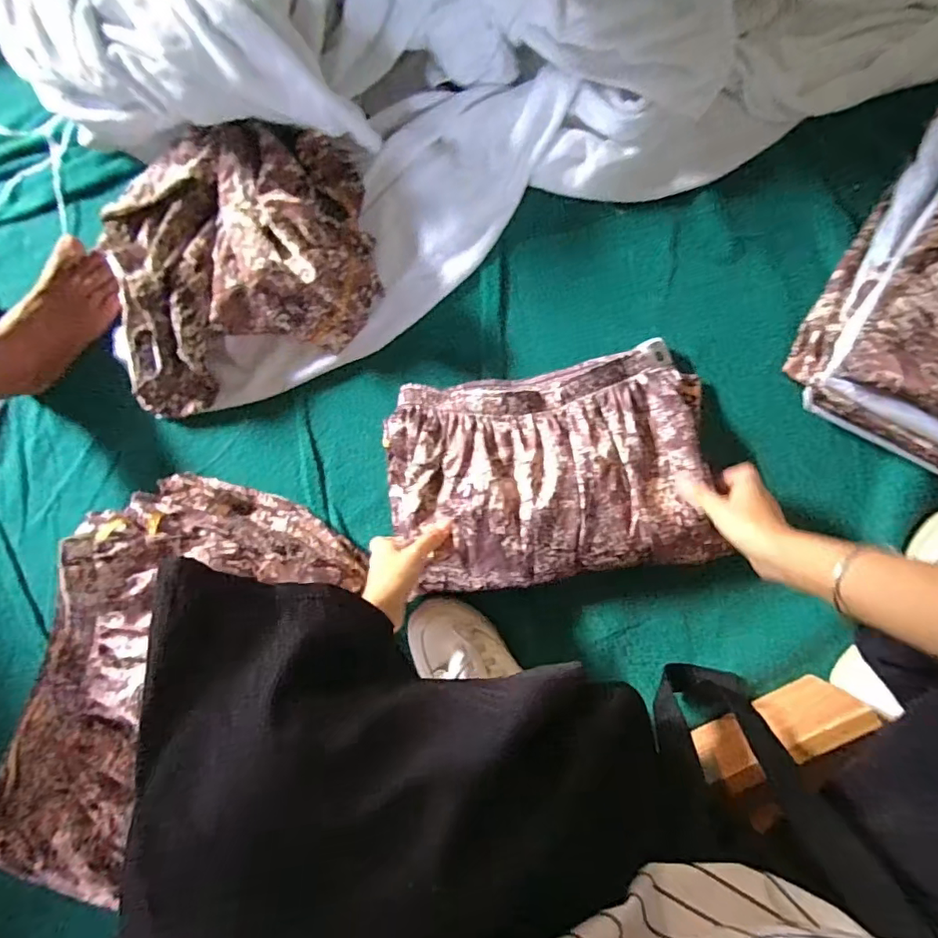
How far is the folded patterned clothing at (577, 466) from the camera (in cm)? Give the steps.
Endpoints: (389, 504), (702, 452)
True span ≈ 34.1 cm
Apparent span = sqrt((702 - 389)^2 + (504 - 452)^2) = 317 px
Focal length ≈ 540 px
Depth = focal length * true span / apparent span = 540 * 34.1 / 317 = 58.1 cm
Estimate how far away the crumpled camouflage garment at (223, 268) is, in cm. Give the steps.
Endpoints: (156, 160), (212, 406)
True span ≈ 28.9 cm
Apparent span = sqrt((212 - 156)^2 + (406 - 160)^2) = 252 px
Depth = focal length * true span / apparent span = 540 * 28.9 / 252 = 61.9 cm
